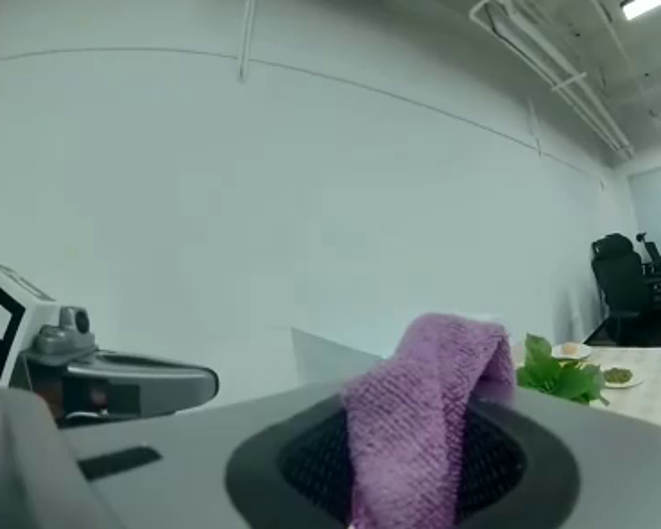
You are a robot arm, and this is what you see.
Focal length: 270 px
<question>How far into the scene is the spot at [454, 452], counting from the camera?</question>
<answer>6.4 centimeters.</answer>
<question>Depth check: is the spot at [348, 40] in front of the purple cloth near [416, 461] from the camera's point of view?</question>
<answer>Nope.</answer>
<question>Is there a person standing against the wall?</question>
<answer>No, nobody is there.</answer>
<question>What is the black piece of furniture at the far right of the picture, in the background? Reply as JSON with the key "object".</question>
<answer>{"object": "office chair"}</answer>
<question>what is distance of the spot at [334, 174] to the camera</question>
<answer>120.0 centimeters.</answer>
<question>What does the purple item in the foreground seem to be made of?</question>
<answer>Soft, textured fabric</answer>
